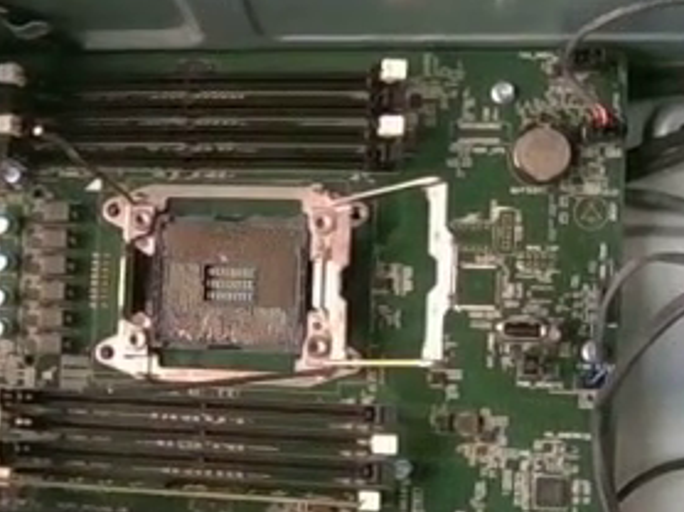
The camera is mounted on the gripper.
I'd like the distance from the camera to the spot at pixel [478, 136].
37.3 cm
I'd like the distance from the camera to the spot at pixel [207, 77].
38.2 cm
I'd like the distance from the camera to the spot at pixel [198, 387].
36.4 cm
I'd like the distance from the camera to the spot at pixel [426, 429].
35.9 cm
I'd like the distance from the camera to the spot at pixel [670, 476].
36.0 cm
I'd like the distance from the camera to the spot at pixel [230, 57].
38.4 cm
